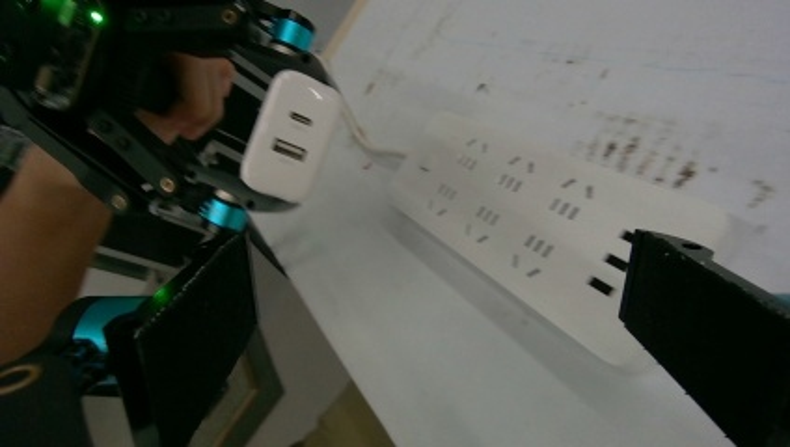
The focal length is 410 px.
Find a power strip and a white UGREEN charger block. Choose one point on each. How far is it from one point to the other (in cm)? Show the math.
Power strip: pixel (535, 213), depth ≈ 23.6 cm
White UGREEN charger block: pixel (300, 112), depth ≈ 15.6 cm
Gap in the image plane ≈ 12.4 cm
Depth gap = 23.6 − 15.6 = 8.0 cm
Distance = √(gap in the image plane² + depth gap²) = √(12.4² + 8.0²) = 14.8 cm
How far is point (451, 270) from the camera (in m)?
0.29
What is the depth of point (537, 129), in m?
0.29
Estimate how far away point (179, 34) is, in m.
0.16
